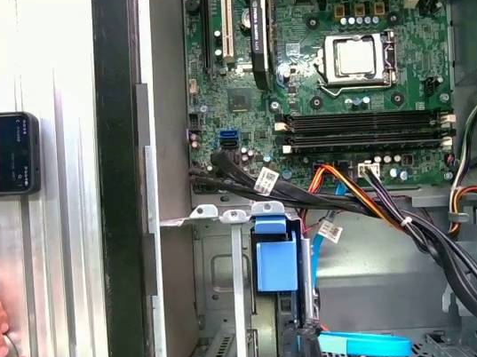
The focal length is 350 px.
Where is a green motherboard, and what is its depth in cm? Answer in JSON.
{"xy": [293, 122], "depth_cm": 31.8}
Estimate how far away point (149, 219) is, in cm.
17.9
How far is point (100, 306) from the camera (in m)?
0.35
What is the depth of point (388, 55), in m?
0.33
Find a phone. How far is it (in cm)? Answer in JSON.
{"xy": [15, 129], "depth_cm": 33.8}
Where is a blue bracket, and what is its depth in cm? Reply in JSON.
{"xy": [275, 256], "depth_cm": 18.8}
